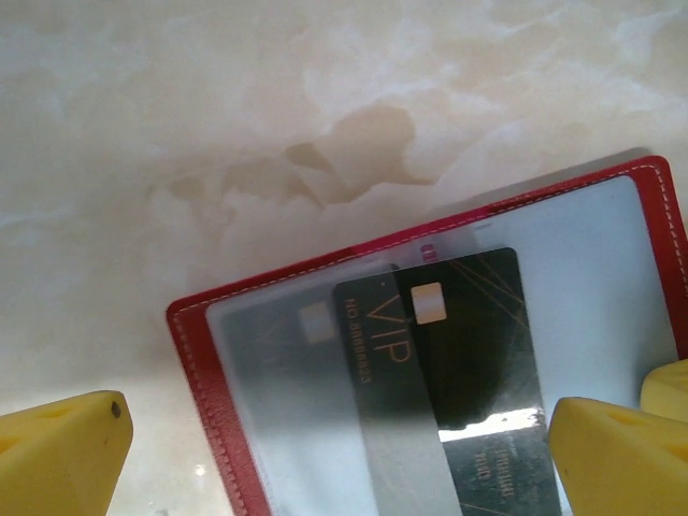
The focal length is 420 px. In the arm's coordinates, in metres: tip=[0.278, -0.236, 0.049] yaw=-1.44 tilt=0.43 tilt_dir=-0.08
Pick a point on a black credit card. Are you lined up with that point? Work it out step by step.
Black credit card: pixel (438, 346)
Going straight down, the gripper lands at: (329, 372)
Error right in the picture ≈ 0.032 m
Error up in the picture ≈ 0.008 m
Picture right, in the arm's axes = (cos(yaw), sin(yaw)) = (cos(-1.44), sin(-1.44)) = (0.130, -0.991)
Picture up, in the arm's axes = (-sin(yaw), cos(yaw)) = (0.991, 0.130)
Move = error right × picture right + error up × picture up = 0.032 × (0.130, -0.991) + 0.008 × (0.991, 0.130) = (0.012, -0.031) m
Goal = tip + move = (0.278, -0.236) + (0.012, -0.031) = (0.290, -0.267) m
Distance to move = √(0.012² + (-0.031)²) = 0.033 m
Lined up (within 0.02 m)? 0.033 ≥ 0.02, so no
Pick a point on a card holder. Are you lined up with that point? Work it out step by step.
Card holder: pixel (598, 237)
Going straight down, the gripper lands at: (329, 372)
Error right in the picture ≈ 0.085 m
Error up in the picture ≈ 0.041 m
Picture right, in the arm's axes = (cos(yaw), sin(yaw)) = (cos(-1.44), sin(-1.44)) = (0.130, -0.991)
Picture up, in the arm's axes = (-sin(yaw), cos(yaw)) = (0.991, 0.130)
Move = error right × picture right + error up × picture up = 0.085 × (0.130, -0.991) + 0.041 × (0.991, 0.130) = (0.052, -0.079) m
Goal = tip + move = (0.278, -0.236) + (0.052, -0.079) = (0.330, -0.315) m
Distance to move = √(0.052² + (-0.079)²) = 0.095 m
Lined up (within 0.02 m)? 0.095 ≥ 0.02, so no
